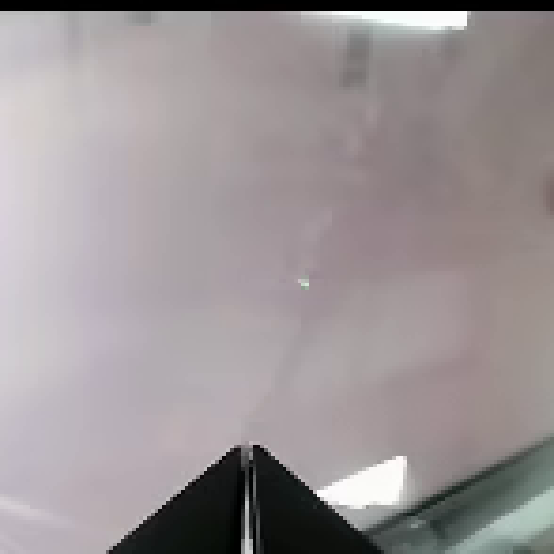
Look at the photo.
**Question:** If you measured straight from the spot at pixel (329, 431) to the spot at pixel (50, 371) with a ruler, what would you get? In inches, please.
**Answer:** ~8 inches

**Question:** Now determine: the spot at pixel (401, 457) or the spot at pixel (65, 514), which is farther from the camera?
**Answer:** the spot at pixel (401, 457)

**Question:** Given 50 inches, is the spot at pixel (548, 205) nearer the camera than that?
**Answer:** yep

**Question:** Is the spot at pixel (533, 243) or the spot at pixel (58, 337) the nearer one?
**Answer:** the spot at pixel (58, 337)

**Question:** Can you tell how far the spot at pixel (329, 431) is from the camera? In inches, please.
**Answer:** ~19 inches

